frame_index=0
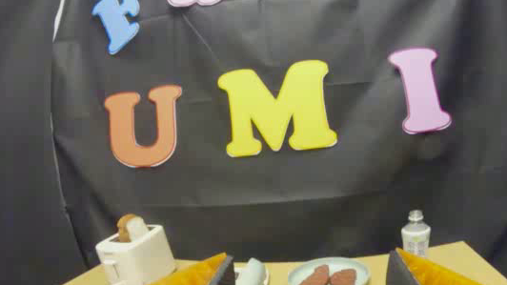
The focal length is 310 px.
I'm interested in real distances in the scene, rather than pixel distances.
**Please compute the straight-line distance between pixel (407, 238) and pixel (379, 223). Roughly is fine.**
Close to 327 mm.

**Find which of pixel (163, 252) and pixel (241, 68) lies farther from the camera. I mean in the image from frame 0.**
My answer is pixel (241, 68).

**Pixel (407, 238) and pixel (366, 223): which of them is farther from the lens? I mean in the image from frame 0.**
Pixel (366, 223) is more distant.

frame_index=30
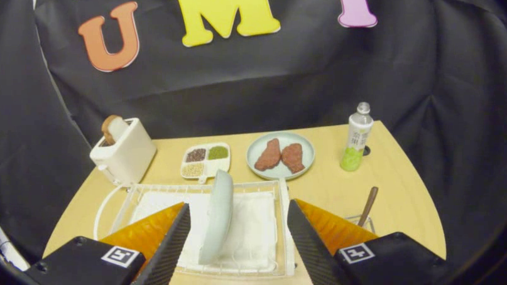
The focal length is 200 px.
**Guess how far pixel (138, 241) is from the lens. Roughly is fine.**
It's about 84 mm away.

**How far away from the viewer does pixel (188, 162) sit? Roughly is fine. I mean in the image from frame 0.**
I'd say 968 mm.

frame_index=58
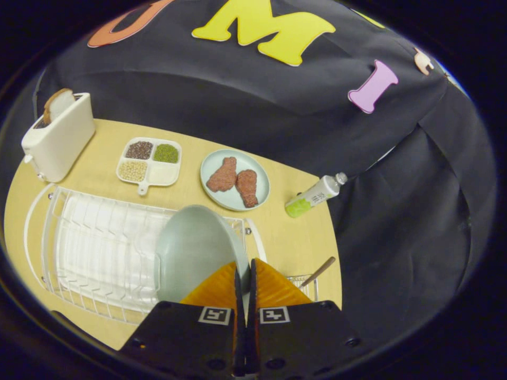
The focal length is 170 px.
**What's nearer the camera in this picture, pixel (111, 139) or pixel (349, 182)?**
Pixel (111, 139) is nearer the lens.

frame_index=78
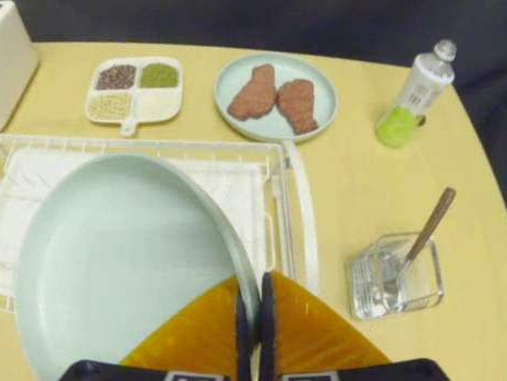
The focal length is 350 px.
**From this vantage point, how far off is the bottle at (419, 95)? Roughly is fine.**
The camera is 429 mm from the bottle at (419, 95).

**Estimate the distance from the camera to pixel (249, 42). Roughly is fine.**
The depth is 694 mm.

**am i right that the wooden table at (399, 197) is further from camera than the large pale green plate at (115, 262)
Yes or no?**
yes

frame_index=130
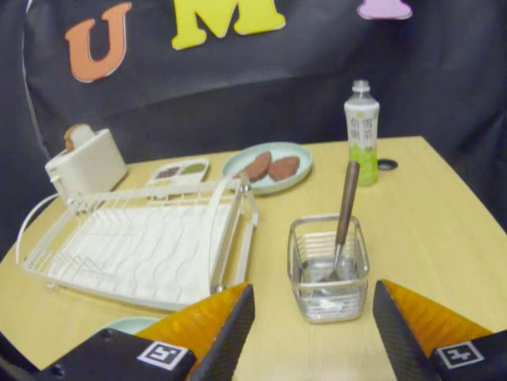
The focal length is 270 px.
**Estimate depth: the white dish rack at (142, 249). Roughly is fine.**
Estimated at 414 mm.

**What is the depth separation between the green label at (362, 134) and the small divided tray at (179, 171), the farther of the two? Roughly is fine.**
295 mm.

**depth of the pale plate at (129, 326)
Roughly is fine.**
Depth: 272 mm.

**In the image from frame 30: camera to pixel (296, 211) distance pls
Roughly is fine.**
About 138 mm from the camera.

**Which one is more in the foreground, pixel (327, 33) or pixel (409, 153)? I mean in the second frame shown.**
Pixel (327, 33) is closest.

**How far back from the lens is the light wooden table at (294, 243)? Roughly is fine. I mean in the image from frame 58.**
The light wooden table at (294, 243) sits about 470 mm away.

